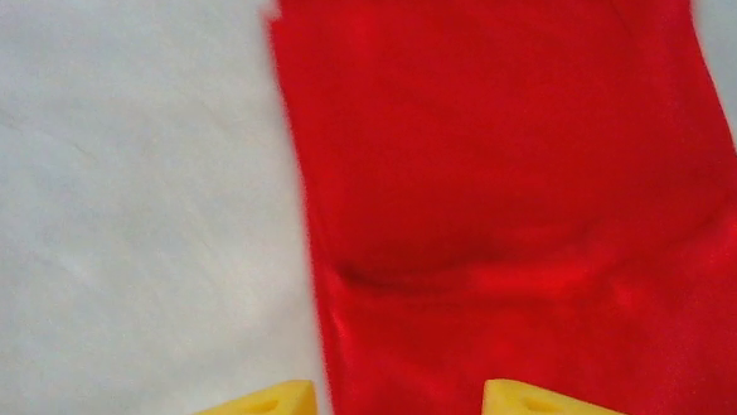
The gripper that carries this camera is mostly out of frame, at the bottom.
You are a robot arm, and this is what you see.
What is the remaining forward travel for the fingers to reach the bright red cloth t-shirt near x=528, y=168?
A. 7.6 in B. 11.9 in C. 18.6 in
A. 7.6 in

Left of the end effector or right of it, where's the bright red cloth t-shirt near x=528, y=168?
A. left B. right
B. right

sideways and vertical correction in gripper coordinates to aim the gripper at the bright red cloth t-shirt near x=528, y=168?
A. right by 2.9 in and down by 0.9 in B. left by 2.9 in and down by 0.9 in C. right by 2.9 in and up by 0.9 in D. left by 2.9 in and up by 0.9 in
A. right by 2.9 in and down by 0.9 in

